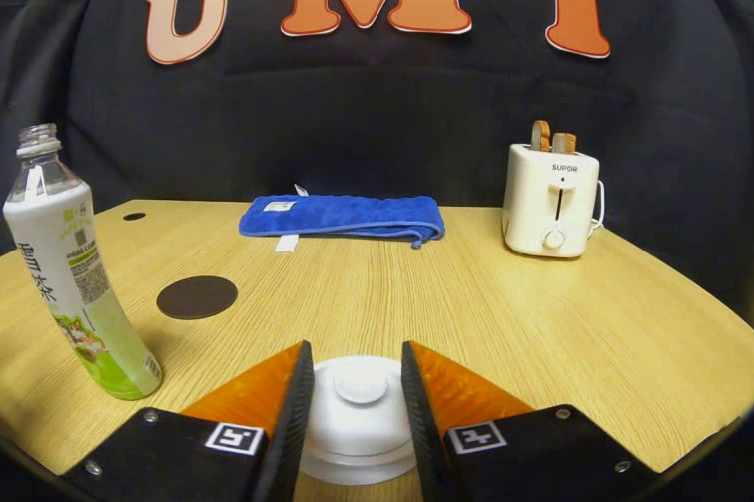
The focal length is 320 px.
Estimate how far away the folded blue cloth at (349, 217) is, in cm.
55.8
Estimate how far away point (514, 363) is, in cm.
20.7
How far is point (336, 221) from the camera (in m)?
0.515
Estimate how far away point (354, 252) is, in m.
0.451
